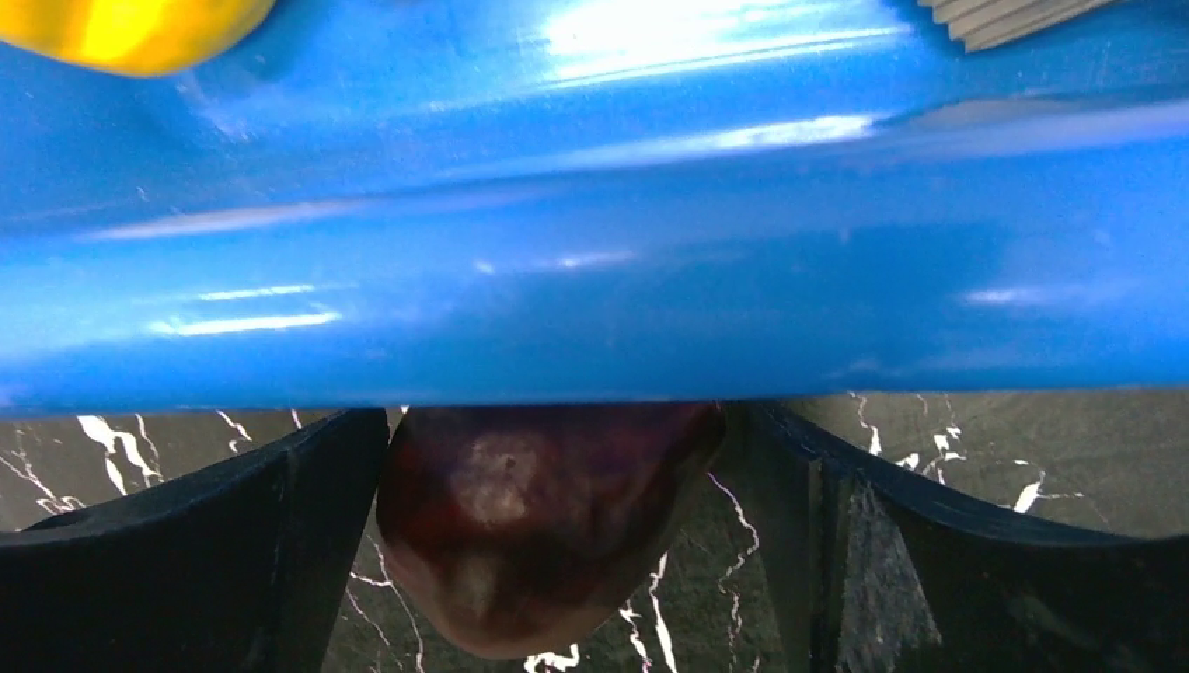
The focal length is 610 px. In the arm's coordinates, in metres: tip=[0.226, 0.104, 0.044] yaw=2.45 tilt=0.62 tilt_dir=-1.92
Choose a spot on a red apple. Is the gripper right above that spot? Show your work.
Red apple: pixel (540, 526)
Where the gripper would land: (561, 412)
Error right in the picture: about 0.005 m, after correcting for the viewing angle (in raw pixels, the point is left of the landing spot)
Error up in the picture: about -0.008 m
Picture right, in the arm's axes = (cos(yaw), sin(yaw)) = (cos(2.45), sin(2.45)) = (-0.770, 0.638)
Picture up, in the arm's axes = (-sin(yaw), cos(yaw)) = (-0.638, -0.770)
Move = error right * picture right + error up * picture up = 0.005 * (-0.770, 0.638) + (-0.008) * (-0.638, -0.770) = (0.001, 0.009) m
Target = tip + move = (0.226, 0.104) + (0.001, 0.009) = (0.227, 0.113) m
Distance to move = sqrt(0.001^2 + 0.009^2) = 0.009 m
Lined up (within 0.02 m)? 0.009 < 0.02, so yes
